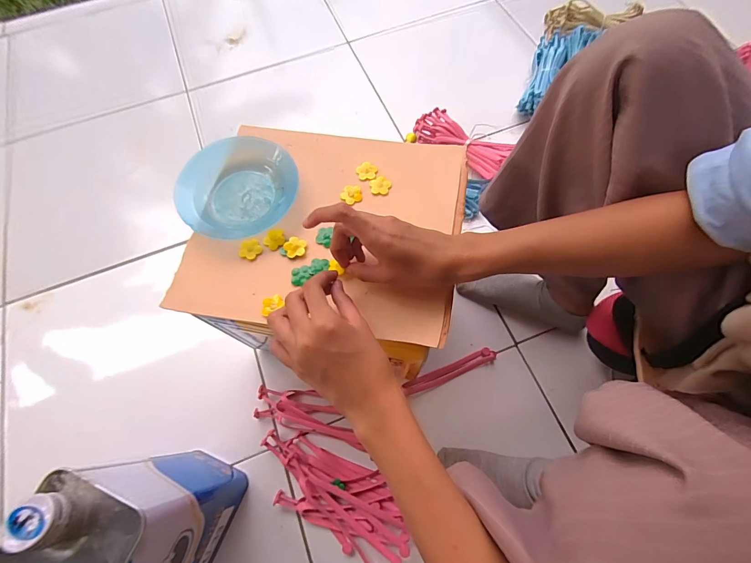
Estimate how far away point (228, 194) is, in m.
0.374
